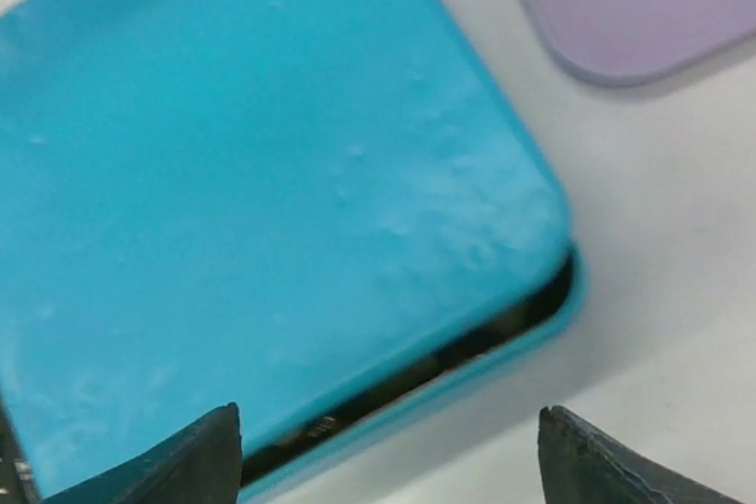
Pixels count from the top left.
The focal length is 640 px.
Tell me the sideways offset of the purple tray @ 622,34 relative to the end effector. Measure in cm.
right: 9.1

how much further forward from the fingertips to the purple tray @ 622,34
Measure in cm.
17.1

